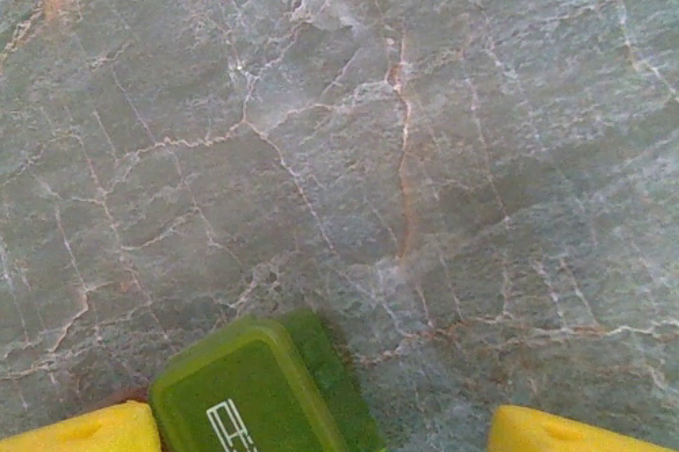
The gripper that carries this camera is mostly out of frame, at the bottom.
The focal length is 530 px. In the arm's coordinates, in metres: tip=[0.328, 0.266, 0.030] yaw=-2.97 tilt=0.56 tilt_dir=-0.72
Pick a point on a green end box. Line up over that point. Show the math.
Green end box: at (266, 422)
Where the gripper would land: (324, 431)
Offset right in the image ≈ -0.009 m
Offset up in the image ≈ 0.003 m
Image right, in the arm's axes = (cos(yaw), sin(yaw)) = (cos(-2.97), sin(-2.97)) = (-0.985, -0.171)
Image up, in the arm's axes = (-sin(yaw), cos(yaw)) = (0.171, -0.985)
Move = offset right · image right + offset up · image up = -0.009 · (-0.985, -0.171) + 0.003 · (0.171, -0.985) = (0.009, -0.001) m
Target = tip + move = (0.328, 0.266) + (0.009, -0.001) = (0.337, 0.265) m
Length of the move = √(0.009² + (-0.001)²) = 0.009 m
Lined up already (within 0.02 m)? 0.009 < 0.02, so yes
